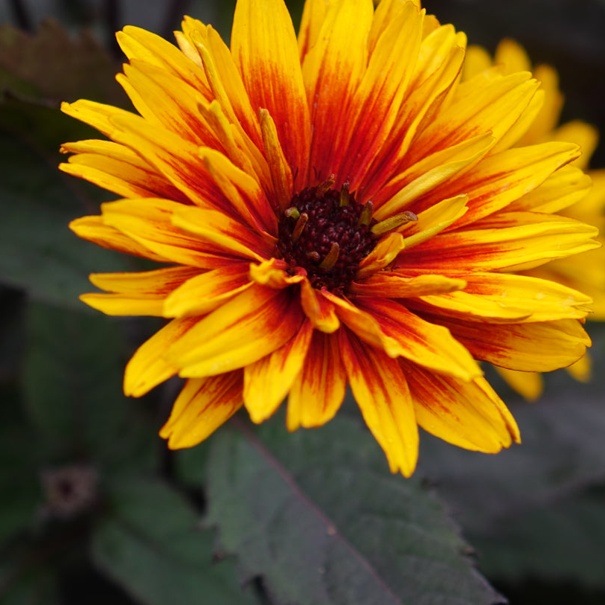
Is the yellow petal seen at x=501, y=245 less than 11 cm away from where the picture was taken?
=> no
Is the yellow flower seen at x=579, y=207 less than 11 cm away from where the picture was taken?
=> no
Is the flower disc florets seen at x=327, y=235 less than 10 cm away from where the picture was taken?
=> no
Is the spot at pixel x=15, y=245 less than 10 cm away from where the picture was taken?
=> no
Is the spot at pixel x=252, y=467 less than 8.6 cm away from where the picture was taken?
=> no
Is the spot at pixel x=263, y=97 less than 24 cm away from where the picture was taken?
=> yes
